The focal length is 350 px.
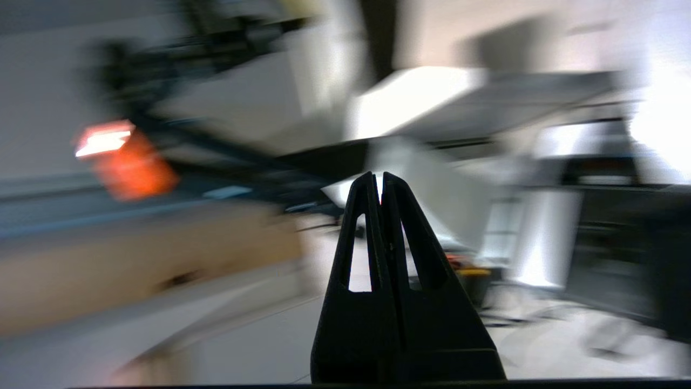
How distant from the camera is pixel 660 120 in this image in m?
0.401

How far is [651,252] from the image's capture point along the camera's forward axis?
38.0 centimetres

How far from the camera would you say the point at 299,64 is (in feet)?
3.189

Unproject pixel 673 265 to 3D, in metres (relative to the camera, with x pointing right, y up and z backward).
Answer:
(0.346, -0.073, -0.366)

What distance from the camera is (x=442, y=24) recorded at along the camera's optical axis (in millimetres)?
637

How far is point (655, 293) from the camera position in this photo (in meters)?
0.375

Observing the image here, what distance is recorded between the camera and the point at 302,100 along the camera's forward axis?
1009mm

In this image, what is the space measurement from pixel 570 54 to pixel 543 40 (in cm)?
4.6

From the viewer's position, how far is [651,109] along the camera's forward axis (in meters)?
0.406

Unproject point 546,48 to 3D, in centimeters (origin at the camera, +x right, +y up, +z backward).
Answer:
(28.8, 21.1, -49.8)

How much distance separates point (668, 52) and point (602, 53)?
66 millimetres

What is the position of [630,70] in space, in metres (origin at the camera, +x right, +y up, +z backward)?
(0.344, 0.152, -0.419)

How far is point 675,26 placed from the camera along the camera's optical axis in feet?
1.258

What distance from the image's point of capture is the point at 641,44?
408 millimetres
